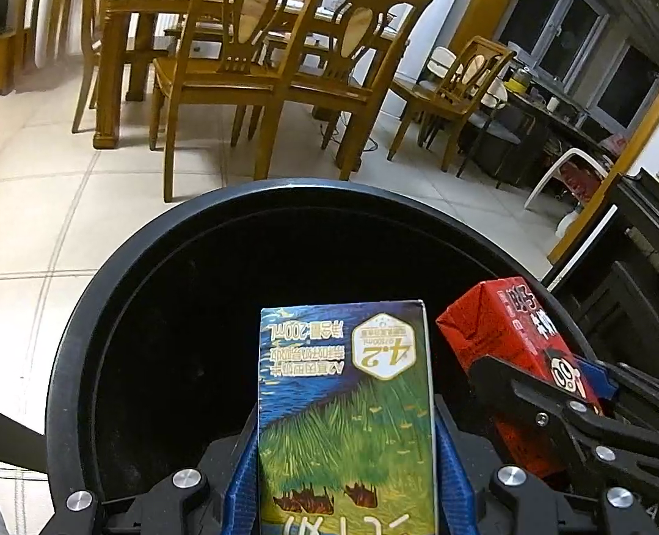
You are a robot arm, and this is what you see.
> Say the depth of the blue milk carton @ (x=350, y=456).
~0.3 ft
> depth of the spot at pixel (x=339, y=153)
~7.0 ft
> the round black trash bin @ (x=127, y=297) further than 0.2 ft from cam
Answer yes or no.
yes
> So how far away from us is the spot at pixel (x=90, y=212) in this picture?
~4.1 ft
> From the camera, how far is the spot at pixel (x=471, y=118)?
~8.7 ft
> Distance from the round black trash bin @ (x=127, y=297) to the blue milk carton @ (x=350, y=456)?
~0.3 ft
